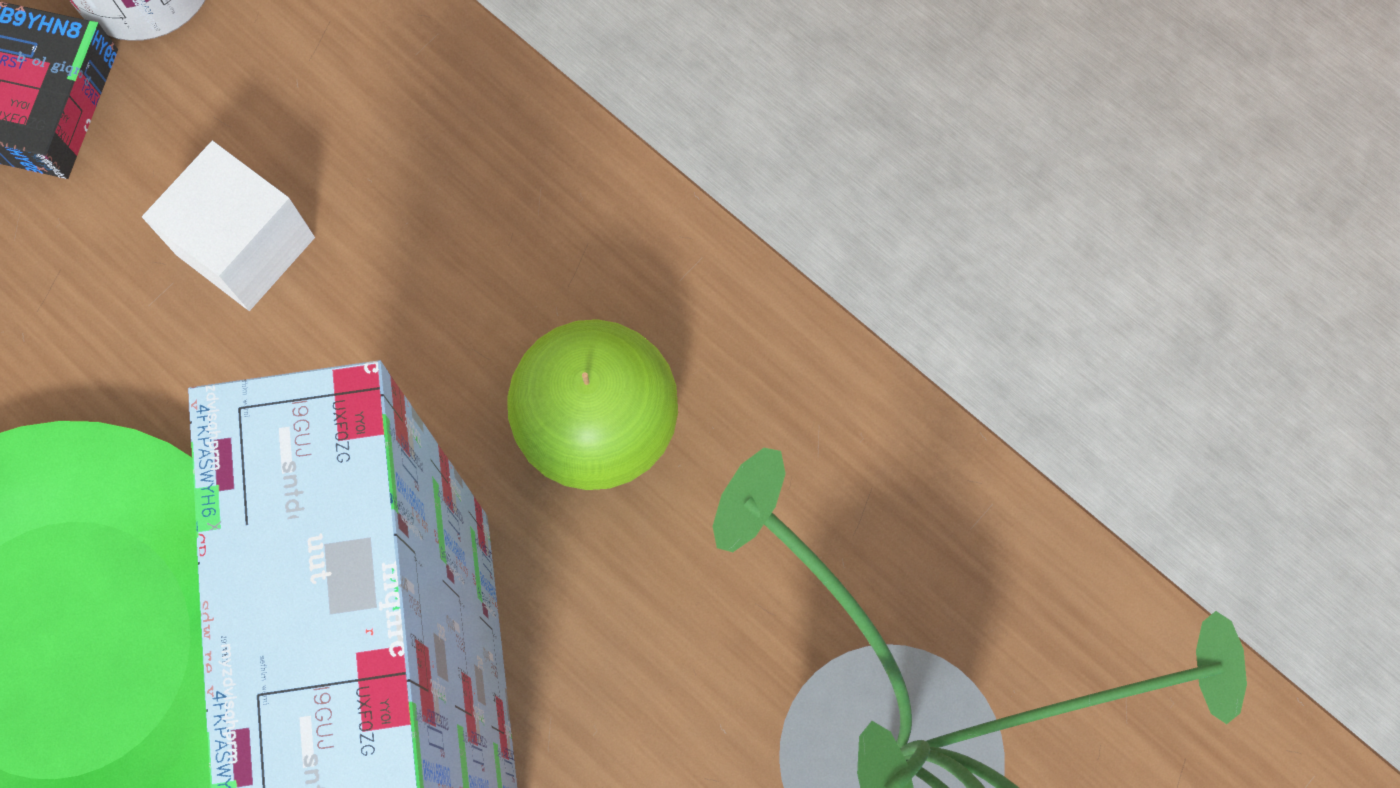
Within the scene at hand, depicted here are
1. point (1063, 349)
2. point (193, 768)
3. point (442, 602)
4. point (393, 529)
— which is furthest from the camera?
point (1063, 349)

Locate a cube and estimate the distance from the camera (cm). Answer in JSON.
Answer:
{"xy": [230, 225], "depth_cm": 72.7}

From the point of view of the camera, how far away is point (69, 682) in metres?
0.713

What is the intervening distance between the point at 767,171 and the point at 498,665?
0.974 m

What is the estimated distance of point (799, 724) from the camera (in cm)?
62.8

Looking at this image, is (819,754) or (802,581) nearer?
(819,754)

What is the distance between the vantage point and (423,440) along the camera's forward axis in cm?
57.1

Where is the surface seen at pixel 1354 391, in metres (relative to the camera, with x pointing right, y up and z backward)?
(0.635, 0.002, -1.518)

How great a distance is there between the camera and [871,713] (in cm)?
62.9

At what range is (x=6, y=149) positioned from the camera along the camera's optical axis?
2.513 feet

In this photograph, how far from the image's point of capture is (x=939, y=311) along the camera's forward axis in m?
1.547

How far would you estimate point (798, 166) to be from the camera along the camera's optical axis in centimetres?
159.3

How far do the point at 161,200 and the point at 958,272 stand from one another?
0.971 m

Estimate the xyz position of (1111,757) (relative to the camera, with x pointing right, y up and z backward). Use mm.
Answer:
(184, -163, -701)

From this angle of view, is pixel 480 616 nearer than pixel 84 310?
Yes

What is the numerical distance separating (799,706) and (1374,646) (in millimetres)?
1011

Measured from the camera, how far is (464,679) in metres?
0.588

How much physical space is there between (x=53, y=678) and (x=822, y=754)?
0.355 meters
